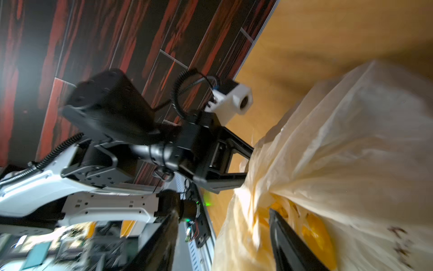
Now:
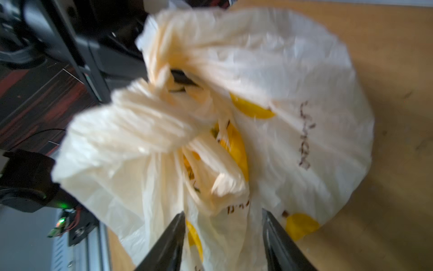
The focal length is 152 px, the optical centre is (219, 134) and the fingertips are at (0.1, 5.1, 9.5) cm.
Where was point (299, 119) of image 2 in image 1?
[388, 236]
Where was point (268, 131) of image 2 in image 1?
[353, 233]
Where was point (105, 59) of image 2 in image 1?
[211, 186]
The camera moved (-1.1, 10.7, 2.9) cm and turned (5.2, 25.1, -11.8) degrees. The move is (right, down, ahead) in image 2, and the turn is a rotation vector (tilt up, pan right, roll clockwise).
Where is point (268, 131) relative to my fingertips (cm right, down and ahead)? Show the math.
Match in image 1: (353, 233)
Lens distortion: small
With the camera's turn undone = (353, 233) rotated by (-5.2, -25.1, 11.8) degrees = (249, 246)
Disparity in y = 246 - 131 = 115 px
Pixels from centre = 246 - 134 = 112 px
Depth = (focal length * move down - pixels from centre * move ahead) / disparity = (152 * 10.7 - 112 * 2.9) / 115 = (1626.4 - 324.8) / 115 = 1301.6 / 115 = 11.3 cm
Right of the camera = (x - centre x) * depth / focal length = (268 - 219) * 11.3 / 152 = 3.6 cm
Down from the camera = (y - centre y) * depth / focal length = (131 - 134) * 11.3 / 152 = -0.2 cm
From the fingertips = (right, down, depth) - fingertips = (3.6, -0.2, 11.3) - (0.1, 5.1, 9.5) = (3.5, -5.3, 1.8) cm
Between the fingers? no
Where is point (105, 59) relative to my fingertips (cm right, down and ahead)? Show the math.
Match in image 1: (211, 186)
Lens distortion: small
With the camera's turn undone = (211, 186) rotated by (-5.2, -25.1, 11.8) degrees = (121, 200)
Disparity in y = 200 - 59 = 141 px
Pixels from centre = 200 - 134 = 66 px
Depth = (focal length * move down - pixels from centre * move ahead) / disparity = (152 * 10.7 - 66 * 2.9) / 141 = (1626.4 - 191.4) / 141 = 1435 / 141 = 10.2 cm
Right of the camera: about -7.7 cm
Down from the camera: about -4.7 cm
From the fingertips = (right, down, depth) - fingertips = (-7.7, -4.7, 10.2) - (0.1, 5.1, 9.5) = (-7.8, -9.8, 0.7) cm
Between the fingers? no
